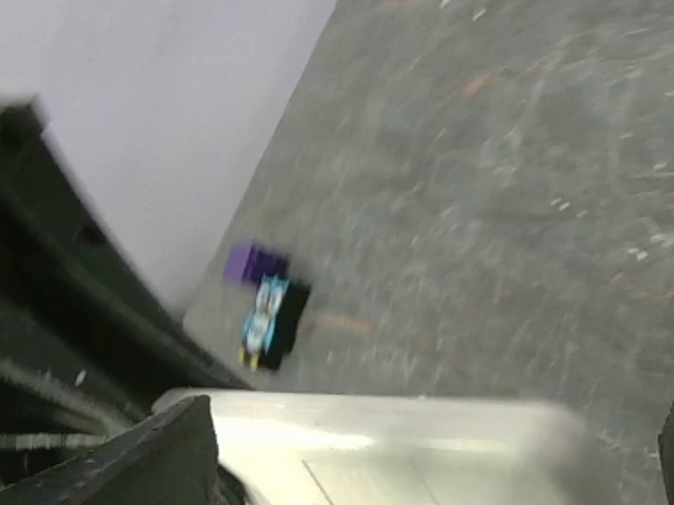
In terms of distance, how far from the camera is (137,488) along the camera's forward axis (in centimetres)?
11.2

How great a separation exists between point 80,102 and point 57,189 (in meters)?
0.55

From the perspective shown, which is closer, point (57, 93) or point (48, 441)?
point (48, 441)

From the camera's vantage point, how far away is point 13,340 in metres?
0.20

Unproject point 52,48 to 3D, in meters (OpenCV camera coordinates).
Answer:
(-0.240, -0.173, 0.717)

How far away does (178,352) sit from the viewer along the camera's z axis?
0.22 metres

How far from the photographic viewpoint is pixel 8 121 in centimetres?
22.1

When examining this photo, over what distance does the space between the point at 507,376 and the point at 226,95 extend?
49.9cm

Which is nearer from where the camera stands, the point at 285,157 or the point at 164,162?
the point at 285,157

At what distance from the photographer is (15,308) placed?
208mm

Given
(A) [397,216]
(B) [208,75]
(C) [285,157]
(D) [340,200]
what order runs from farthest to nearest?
(B) [208,75], (C) [285,157], (D) [340,200], (A) [397,216]

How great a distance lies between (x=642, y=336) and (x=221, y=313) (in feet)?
1.45

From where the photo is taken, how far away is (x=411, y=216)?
49.2 cm

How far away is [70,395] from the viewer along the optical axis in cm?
20.0

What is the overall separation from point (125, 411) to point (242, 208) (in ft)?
1.75

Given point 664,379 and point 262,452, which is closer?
point 262,452

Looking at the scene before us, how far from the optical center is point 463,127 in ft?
1.56

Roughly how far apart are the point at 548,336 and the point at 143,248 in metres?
0.54

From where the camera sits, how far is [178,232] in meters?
0.81

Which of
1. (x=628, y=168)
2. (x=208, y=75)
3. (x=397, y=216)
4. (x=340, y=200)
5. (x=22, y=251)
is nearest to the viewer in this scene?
(x=22, y=251)

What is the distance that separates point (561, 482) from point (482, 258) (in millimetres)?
284

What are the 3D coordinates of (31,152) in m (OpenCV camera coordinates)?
(-0.081, -0.026, 0.223)

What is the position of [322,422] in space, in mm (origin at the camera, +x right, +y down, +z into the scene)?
(-3, 39, 176)
